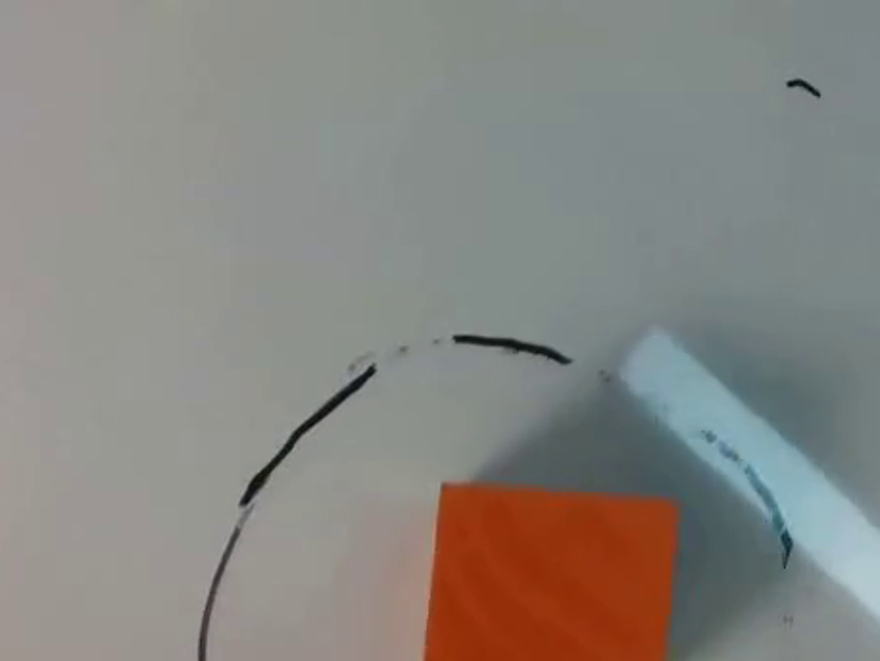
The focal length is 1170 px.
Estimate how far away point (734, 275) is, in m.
0.295
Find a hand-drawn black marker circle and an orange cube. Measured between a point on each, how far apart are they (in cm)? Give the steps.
Hand-drawn black marker circle: at (506, 344), depth ≈ 29.0 cm
Orange cube: at (548, 613), depth ≈ 23.1 cm
Offset across the image ≈ 6.0 cm
Depth offset = 29.0 − 23.1 = 5.9 cm
Total distance = √(offset across the image² + depth offset²) = √(6.0² + 5.9²) = 8.4 cm
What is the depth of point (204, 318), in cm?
28.7
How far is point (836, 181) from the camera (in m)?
0.300
